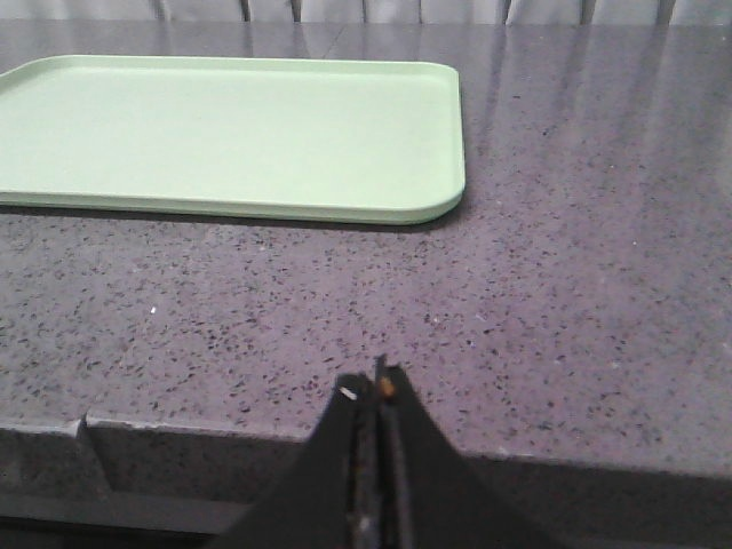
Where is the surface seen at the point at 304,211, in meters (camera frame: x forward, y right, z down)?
(0.277, -0.028, -0.025)

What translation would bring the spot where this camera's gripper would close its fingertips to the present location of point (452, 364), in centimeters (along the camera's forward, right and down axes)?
(8.6, 2.9, 0.5)

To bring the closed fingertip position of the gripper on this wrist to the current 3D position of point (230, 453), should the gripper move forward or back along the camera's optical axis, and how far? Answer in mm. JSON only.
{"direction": "forward", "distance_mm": 66}

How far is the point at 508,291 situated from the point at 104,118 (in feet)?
1.053

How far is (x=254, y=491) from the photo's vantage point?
18.9cm

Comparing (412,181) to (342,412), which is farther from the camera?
(412,181)

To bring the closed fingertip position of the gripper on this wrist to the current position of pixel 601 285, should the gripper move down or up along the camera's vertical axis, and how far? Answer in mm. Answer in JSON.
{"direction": "up", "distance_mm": 22}

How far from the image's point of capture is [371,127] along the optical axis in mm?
393

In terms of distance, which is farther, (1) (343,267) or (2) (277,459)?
(1) (343,267)

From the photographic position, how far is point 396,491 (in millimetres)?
73

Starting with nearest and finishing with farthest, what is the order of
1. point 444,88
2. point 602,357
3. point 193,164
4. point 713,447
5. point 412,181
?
point 713,447 → point 602,357 → point 412,181 → point 193,164 → point 444,88

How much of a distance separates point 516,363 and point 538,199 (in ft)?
0.432

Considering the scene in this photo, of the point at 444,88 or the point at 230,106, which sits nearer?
the point at 230,106

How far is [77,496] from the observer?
0.641 ft

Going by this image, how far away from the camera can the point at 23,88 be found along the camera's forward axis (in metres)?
0.472

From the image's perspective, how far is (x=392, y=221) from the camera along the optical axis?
276 mm

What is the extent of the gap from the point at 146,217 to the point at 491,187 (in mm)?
188

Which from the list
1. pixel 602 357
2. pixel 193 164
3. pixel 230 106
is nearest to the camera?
pixel 602 357

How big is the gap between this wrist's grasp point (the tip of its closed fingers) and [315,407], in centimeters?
7.5

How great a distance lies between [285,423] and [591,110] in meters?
0.352

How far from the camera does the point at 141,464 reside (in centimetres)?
18.9

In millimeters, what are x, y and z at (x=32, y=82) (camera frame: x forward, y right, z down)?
(487, -283, -153)

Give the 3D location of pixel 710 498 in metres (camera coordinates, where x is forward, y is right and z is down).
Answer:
(0.168, 0.103, 0.070)

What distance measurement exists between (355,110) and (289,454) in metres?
0.300

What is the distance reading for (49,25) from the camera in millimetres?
715

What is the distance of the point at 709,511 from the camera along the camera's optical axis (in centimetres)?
17.0
